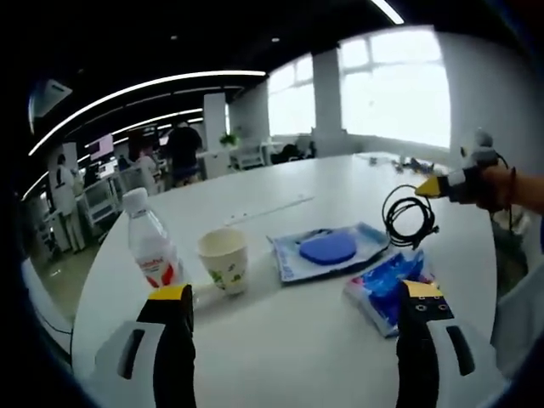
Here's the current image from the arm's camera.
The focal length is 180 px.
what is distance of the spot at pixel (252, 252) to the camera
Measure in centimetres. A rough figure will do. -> 33
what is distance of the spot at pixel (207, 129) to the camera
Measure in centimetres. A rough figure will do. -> 476
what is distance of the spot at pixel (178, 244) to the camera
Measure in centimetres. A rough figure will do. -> 36
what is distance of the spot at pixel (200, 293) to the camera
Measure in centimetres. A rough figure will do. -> 23
